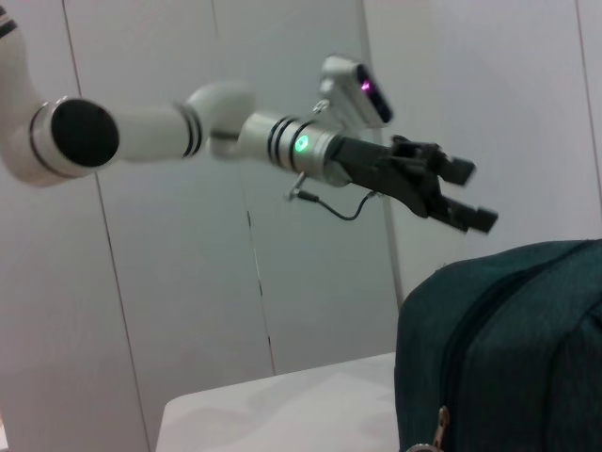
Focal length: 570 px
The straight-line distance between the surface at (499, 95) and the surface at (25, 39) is 1.1 metres.
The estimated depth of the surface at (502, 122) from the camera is 0.9 metres.
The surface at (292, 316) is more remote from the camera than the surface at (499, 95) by 0.6 metres.
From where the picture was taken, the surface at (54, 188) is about 1.4 metres away.
